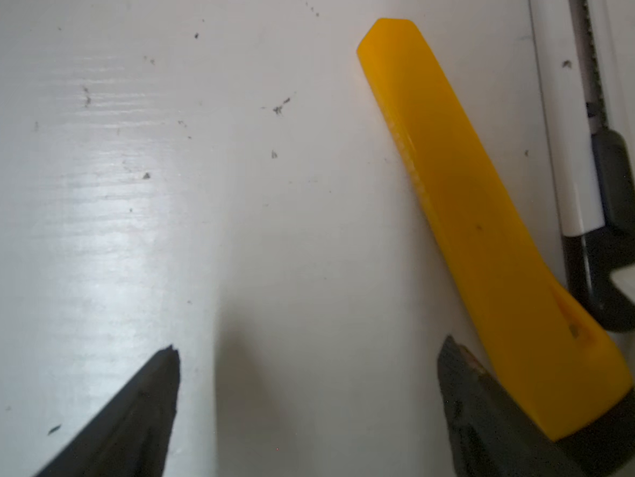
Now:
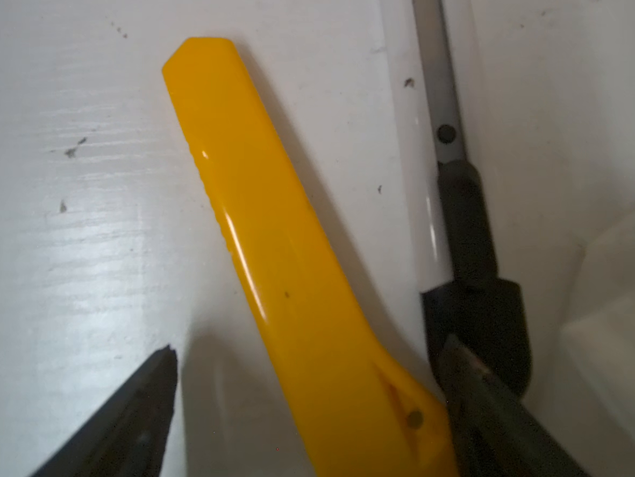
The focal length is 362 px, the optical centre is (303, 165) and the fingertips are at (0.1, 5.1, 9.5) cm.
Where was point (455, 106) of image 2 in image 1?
[596, 86]
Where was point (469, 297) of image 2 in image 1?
[616, 239]
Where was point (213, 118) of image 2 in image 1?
[408, 85]
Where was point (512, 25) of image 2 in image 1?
[630, 22]
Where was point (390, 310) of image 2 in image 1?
[539, 250]
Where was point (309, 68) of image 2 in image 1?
[468, 49]
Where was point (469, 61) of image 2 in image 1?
[607, 49]
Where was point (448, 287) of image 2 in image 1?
[597, 231]
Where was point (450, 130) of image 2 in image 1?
[592, 106]
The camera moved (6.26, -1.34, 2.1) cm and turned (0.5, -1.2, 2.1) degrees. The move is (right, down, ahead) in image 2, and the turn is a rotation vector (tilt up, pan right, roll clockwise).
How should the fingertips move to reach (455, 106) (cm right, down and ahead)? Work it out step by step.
In image 1: (596, 86)
Lens distortion: small
Corrected for the turn = (596, 86) rotated by (-0.5, 1.2, -2.1) degrees = (605, 77)
Disparity in x = 605 - 455 = 150 px
Pixels from centre = 605 - 303 = 302 px
Depth = (focal length · move right - pixels from centre · move ahead) / disparity = (362 · 6.26 - 302 · 2.1) / 150 = (2266.12 - 634.2) / 150 = 1631.92 / 150 = 10.9 cm
Right of the camera = (x - centre x) · depth / focal length = (455 - 303) · 10.9 / 362 = 4.6 cm
Down from the camera = (y - centre y) · depth / focal length = (106 - 165) · 10.9 / 362 = -1.8 cm
From the fingertips = (right, down, depth) - fingertips = (4.6, -1.8, 10.9) - (0.1, 5.1, 9.5) = (4.5, -6.9, 1.4) cm
Between the fingers? no
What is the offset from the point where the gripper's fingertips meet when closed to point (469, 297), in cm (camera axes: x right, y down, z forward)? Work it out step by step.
In image 1: (616, 239)
Lens distortion: small
Corrected for the turn = (616, 239) rotated by (-0.5, 1.2, -2.1) degrees = (633, 232)
Disparity in x = 633 - 469 = 164 px
Pixels from centre = 633 - 303 = 330 px
Depth = (focal length · move right - pixels from centre · move ahead) / disparity = (362 · 6.26 - 330 · 2.1) / 164 = (2266.12 - 693) / 164 = 1573.12 / 164 = 9.6 cm
Right of the camera ≈ 4.4 cm
Down from the camera ≈ 3.3 cm
From the fingertips = (right, down, depth) - fingertips = (4.4, 3.3, 9.6) - (0.1, 5.1, 9.5) = (4.3, -1.8, 0.1) cm
Between the fingers? maybe
